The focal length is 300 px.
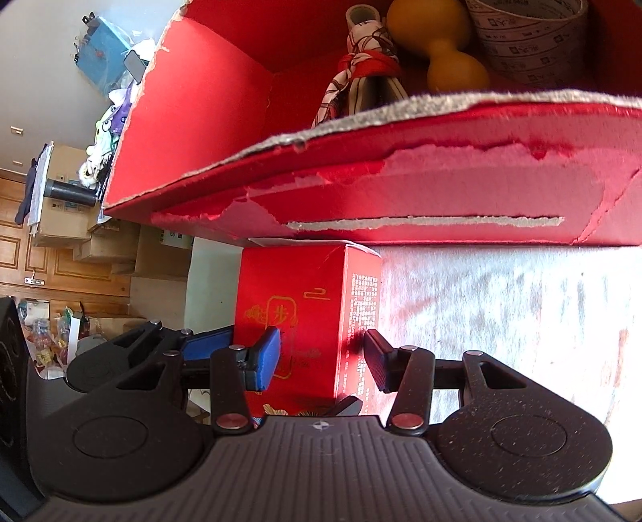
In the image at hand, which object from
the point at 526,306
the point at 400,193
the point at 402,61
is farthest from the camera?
the point at 402,61

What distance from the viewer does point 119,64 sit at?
1.737 feet

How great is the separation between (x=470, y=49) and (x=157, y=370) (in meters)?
0.25

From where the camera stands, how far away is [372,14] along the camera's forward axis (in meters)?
0.16

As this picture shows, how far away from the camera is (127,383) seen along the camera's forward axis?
6.3cm

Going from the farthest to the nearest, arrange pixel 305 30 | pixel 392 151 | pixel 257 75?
pixel 257 75 → pixel 305 30 → pixel 392 151

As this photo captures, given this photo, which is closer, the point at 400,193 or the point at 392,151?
the point at 392,151

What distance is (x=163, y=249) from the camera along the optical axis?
1.17 metres

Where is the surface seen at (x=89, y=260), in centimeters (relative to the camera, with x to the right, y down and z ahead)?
(-101.0, 0.1, 100.8)

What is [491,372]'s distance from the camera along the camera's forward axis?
0.247 ft

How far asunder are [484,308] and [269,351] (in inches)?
4.46

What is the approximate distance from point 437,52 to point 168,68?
0.19m

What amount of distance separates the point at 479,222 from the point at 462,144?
2.35 inches

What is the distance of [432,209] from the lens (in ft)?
0.30

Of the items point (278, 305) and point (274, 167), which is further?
point (278, 305)

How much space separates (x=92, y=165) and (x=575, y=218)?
3.460 feet

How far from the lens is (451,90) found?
0.444ft

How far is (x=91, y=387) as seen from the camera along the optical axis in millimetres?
109

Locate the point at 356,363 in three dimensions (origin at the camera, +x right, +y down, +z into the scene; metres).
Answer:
(0.018, 0.056, 0.155)

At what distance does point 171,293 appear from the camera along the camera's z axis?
1705mm

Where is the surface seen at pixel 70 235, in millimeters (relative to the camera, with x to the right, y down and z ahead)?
(-932, -91, 811)

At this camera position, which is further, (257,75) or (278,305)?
(257,75)

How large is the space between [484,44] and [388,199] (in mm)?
152
